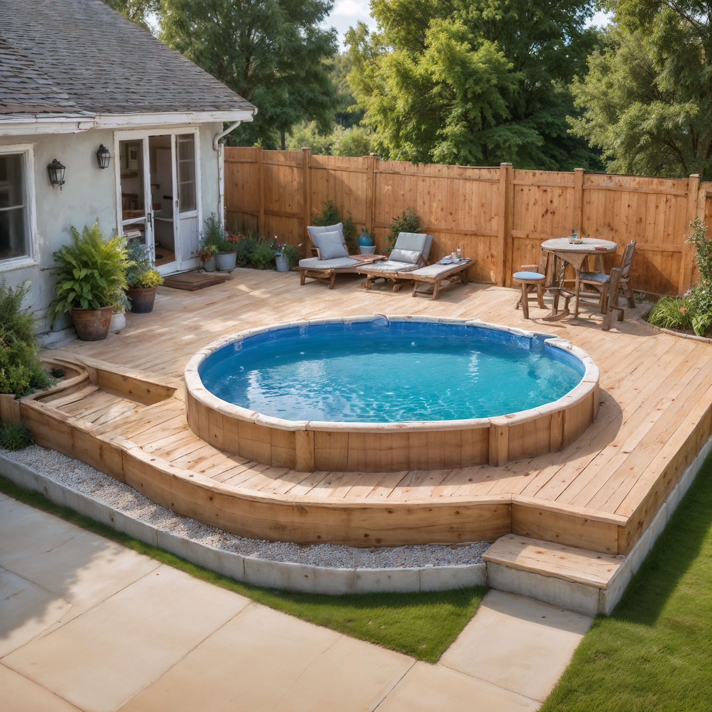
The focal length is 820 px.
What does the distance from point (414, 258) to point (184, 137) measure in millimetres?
4289

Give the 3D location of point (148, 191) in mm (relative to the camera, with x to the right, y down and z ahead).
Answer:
(-3203, -2537, 12672)

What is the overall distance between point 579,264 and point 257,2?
67.6 ft

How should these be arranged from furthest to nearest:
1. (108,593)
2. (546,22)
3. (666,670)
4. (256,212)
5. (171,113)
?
1. (546,22)
2. (256,212)
3. (171,113)
4. (108,593)
5. (666,670)

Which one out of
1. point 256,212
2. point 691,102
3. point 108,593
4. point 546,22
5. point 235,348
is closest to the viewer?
point 108,593

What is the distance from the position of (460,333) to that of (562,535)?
5040 mm

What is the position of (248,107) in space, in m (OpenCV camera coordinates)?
(-1.82, -4.20, 13.85)

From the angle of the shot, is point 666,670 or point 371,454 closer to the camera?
point 666,670

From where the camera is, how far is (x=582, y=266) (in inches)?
454

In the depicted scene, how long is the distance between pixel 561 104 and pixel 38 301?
20.6 metres

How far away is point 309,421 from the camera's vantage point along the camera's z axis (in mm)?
7293

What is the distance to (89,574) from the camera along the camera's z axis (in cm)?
604

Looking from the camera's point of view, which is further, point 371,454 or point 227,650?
point 371,454

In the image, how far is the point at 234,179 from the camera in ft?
51.8

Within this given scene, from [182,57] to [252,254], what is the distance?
3.83m

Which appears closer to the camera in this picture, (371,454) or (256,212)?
(371,454)

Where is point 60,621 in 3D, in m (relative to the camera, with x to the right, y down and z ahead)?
(-1.96, 1.77, 5.46)

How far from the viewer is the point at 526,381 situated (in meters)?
9.06

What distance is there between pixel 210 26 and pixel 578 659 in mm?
26724

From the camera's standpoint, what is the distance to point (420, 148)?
23.5 m

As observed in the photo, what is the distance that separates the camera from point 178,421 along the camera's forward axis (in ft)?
25.6

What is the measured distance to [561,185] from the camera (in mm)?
12250

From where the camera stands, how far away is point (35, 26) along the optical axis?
12.9 meters
